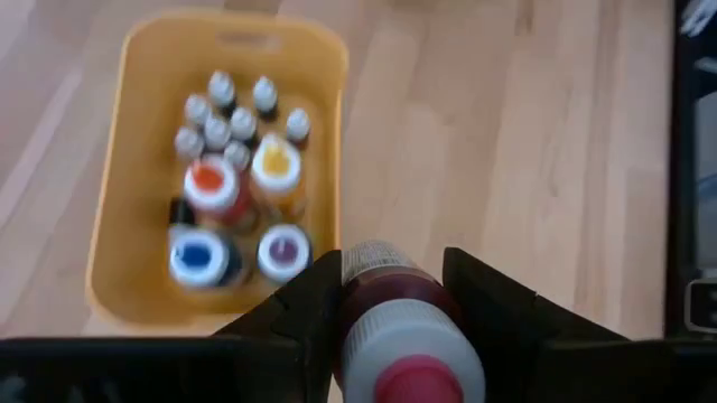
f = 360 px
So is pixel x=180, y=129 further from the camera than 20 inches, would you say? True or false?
False
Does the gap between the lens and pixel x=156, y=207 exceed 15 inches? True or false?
False
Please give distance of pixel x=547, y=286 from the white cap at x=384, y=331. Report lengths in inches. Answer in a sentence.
In the real scene, pixel x=547, y=286 and the white cap at x=384, y=331 are separated by 12 inches, point to point.
